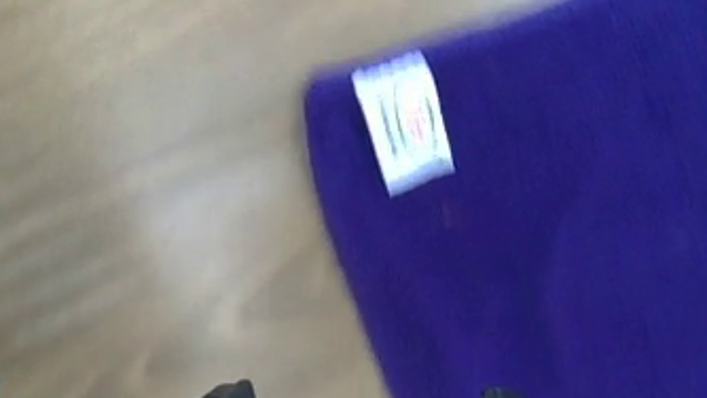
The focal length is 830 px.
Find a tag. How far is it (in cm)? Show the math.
Pixel: (403, 121)
Opposite edges: (386, 62), (425, 181)
Size in pixels = sqrt((425 - 386)**2 + (181 - 62)**2) = 125 px
Physical size ~ 4.0 cm
Depth = focal length * physical size / size in pixels = 830 * 4.0 / 125 = 26.6 cm
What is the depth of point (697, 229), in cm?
27.9
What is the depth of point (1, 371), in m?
0.27
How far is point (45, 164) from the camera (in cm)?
26.0
